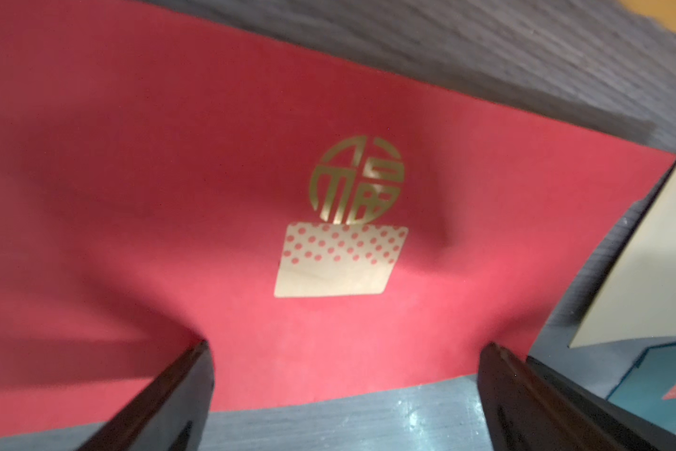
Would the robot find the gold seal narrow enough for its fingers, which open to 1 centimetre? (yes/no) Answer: No
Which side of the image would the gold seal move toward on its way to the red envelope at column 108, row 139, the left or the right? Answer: left
